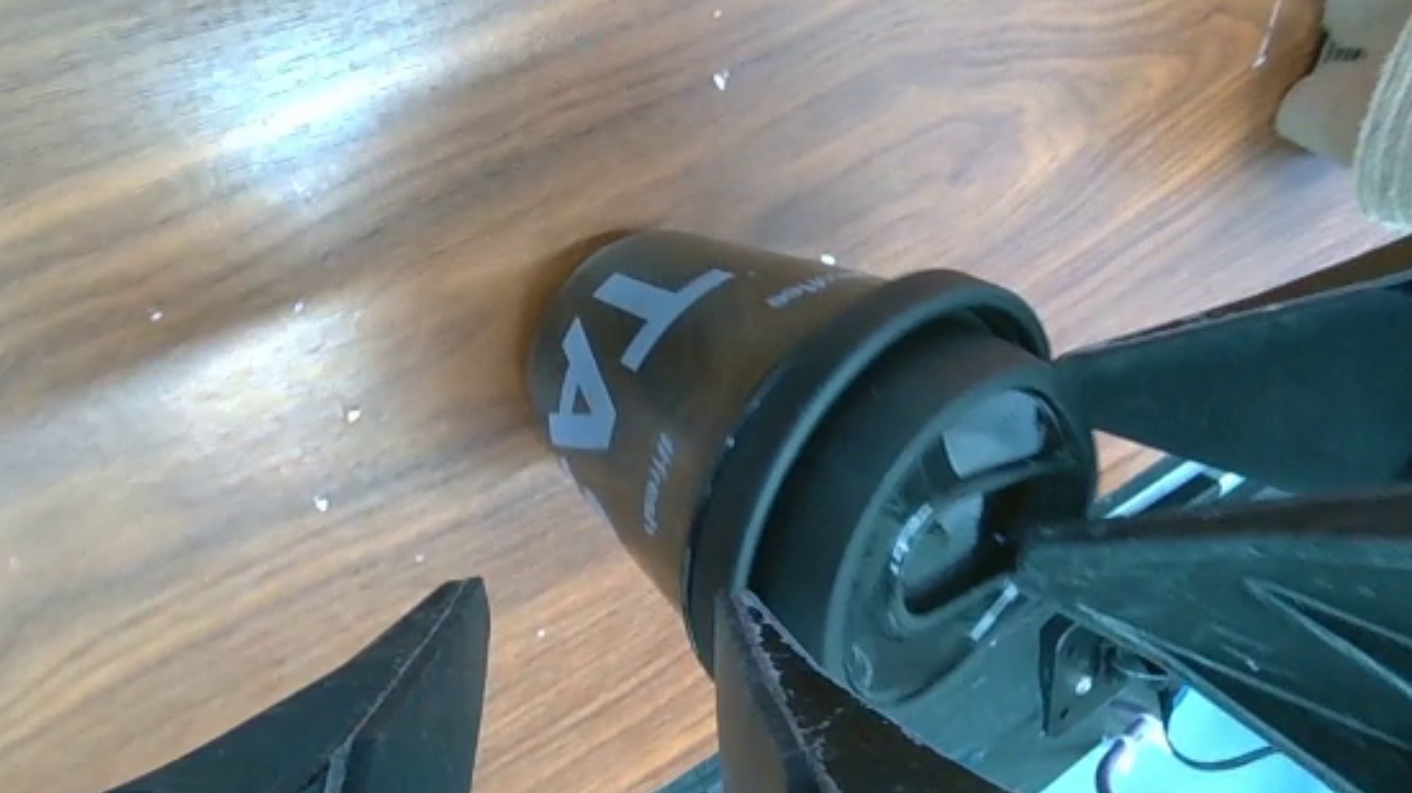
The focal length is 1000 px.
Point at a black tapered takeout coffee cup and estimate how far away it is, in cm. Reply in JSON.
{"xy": [822, 437], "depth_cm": 15.8}
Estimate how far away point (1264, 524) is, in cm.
15.1
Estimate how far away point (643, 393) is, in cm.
18.6
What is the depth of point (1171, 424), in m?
0.209
